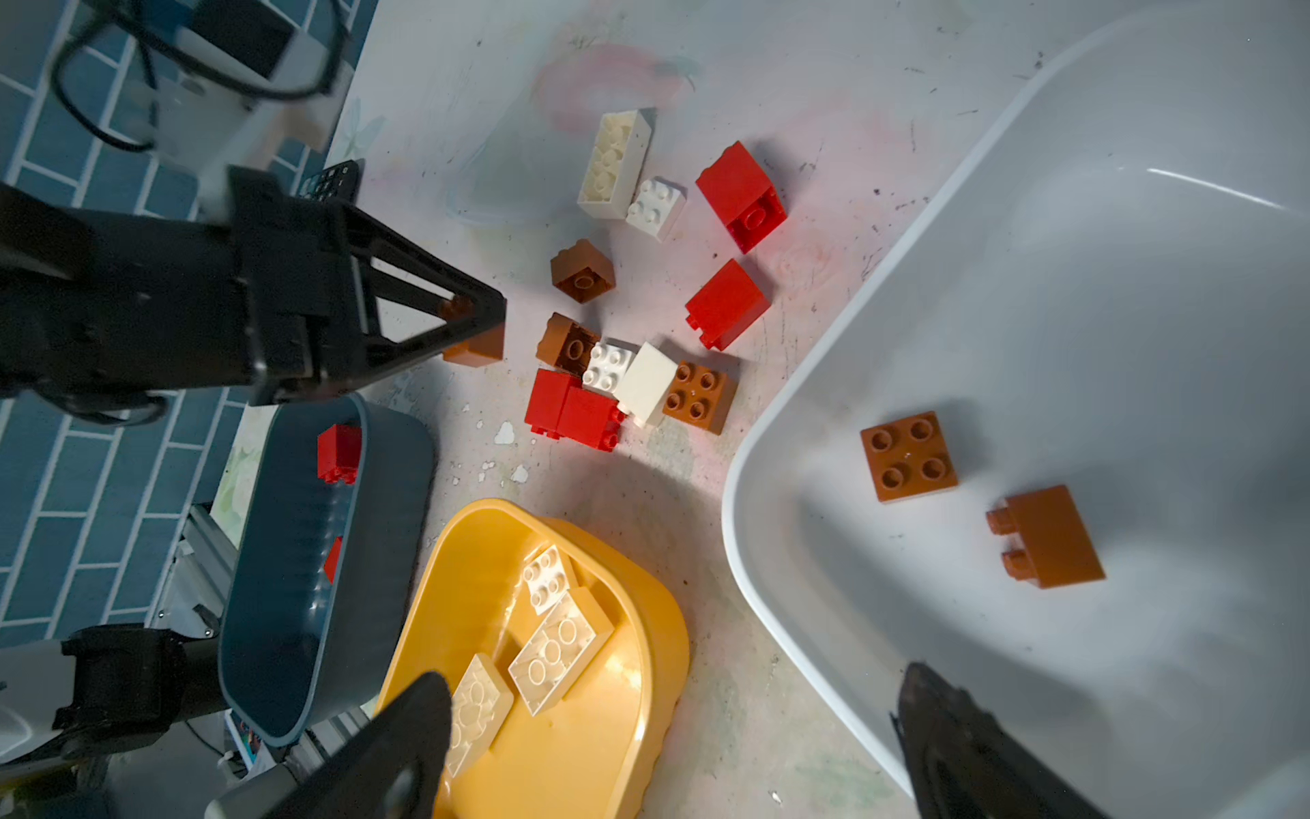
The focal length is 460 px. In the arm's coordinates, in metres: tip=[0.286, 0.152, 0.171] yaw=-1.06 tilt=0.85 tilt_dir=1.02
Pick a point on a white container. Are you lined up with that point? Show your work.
White container: pixel (1085, 302)
Spot straight below the gripper: (782, 625)
Gap right in the picture ≈ 0.123 m
Gap up in the picture ≈ 0.121 m
Picture right, in the arm's axes = (cos(yaw), sin(yaw)) = (cos(-1.06), sin(-1.06)) = (0.489, -0.872)
Picture up, in the arm's axes = (-sin(yaw), cos(yaw)) = (0.872, 0.489)
Move = gap right × picture right + gap up × picture up = 0.123 × (0.489, -0.872) + 0.121 × (0.872, 0.489) = (0.166, -0.048) m
New position = tip + move = (0.286, 0.152) + (0.166, -0.048) = (0.452, 0.104) m
Length of the move = √(0.166² + (-0.048)²) = 0.173 m
Lined up (within 0.02 m)? 0.173 ≥ 0.02, so no
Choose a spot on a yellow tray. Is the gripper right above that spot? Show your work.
Yellow tray: pixel (570, 760)
Spot straight below the gripper: (782, 625)
Gap right in the picture ≈ -0.154 m
Gap up in the picture ≈ -0.089 m
Picture right, in the arm's axes = (cos(yaw), sin(yaw)) = (cos(-1.06), sin(-1.06)) = (0.489, -0.872)
Picture up, in the arm's axes = (-sin(yaw), cos(yaw)) = (0.872, 0.489)
Move = gap right × picture right + gap up × picture up = -0.154 × (0.489, -0.872) + (-0.089) × (0.872, 0.489) = (-0.153, 0.091) m
New position = tip + move = (0.286, 0.152) + (-0.153, 0.091) = (0.133, 0.243) m
Length of the move = √((-0.153)² + 0.091²) = 0.178 m
Lined up (within 0.02 m)? 0.178 ≥ 0.02, so no
